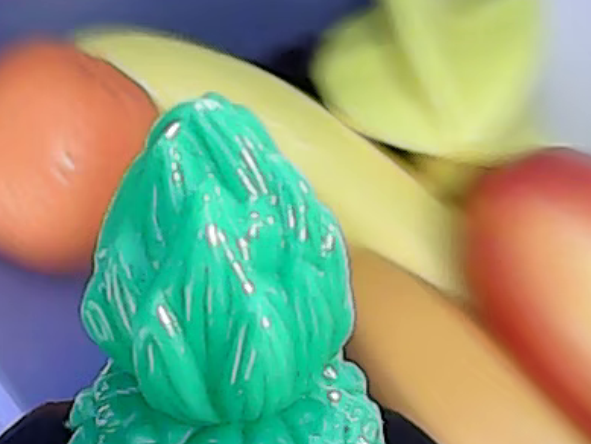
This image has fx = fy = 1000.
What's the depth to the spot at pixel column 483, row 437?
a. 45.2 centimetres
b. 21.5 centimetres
b.
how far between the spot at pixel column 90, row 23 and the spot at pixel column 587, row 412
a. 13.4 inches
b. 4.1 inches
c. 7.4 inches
c.
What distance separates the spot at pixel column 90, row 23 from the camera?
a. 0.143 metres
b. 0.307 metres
b.
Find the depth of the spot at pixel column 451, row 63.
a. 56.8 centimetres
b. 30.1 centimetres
b.
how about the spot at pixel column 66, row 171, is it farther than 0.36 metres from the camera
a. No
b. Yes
a.
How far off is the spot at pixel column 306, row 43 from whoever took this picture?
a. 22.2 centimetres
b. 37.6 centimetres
b.
